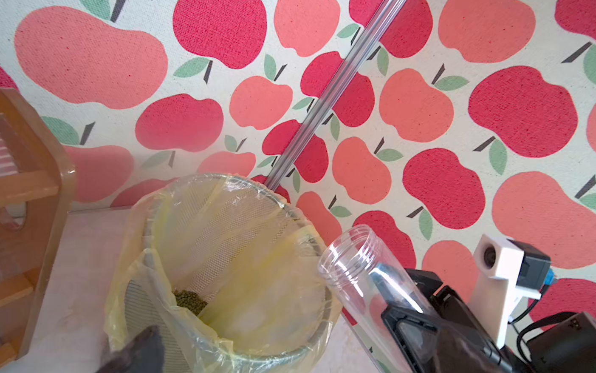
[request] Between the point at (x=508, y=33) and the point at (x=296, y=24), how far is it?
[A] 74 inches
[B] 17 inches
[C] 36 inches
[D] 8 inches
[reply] B
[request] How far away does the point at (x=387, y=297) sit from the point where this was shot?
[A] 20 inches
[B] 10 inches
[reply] B
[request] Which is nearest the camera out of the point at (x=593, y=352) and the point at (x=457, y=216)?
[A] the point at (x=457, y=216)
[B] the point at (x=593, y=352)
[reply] B
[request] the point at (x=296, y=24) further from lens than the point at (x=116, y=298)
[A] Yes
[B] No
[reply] A
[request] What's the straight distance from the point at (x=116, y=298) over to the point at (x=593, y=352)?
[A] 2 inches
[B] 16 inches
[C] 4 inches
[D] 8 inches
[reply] B
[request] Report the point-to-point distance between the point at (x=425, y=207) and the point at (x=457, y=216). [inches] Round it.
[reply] 3 inches
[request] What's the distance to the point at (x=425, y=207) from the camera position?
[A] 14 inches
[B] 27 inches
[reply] B
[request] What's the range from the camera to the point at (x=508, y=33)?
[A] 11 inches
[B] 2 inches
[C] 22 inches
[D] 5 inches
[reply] C
